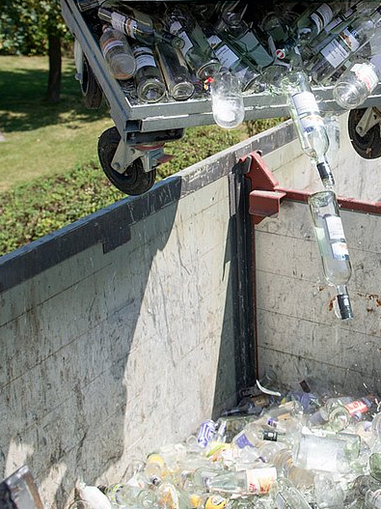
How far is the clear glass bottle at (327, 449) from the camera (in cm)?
404.3
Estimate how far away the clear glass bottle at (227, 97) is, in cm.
320.9
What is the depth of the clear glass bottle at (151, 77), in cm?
324.8
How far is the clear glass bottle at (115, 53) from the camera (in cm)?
326.6
